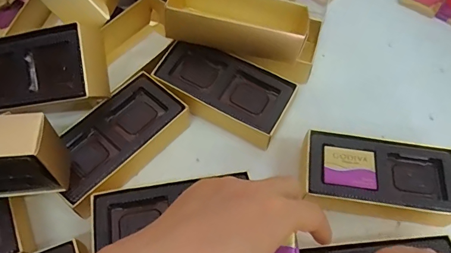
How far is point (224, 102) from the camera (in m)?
0.32
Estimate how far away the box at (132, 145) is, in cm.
31.0
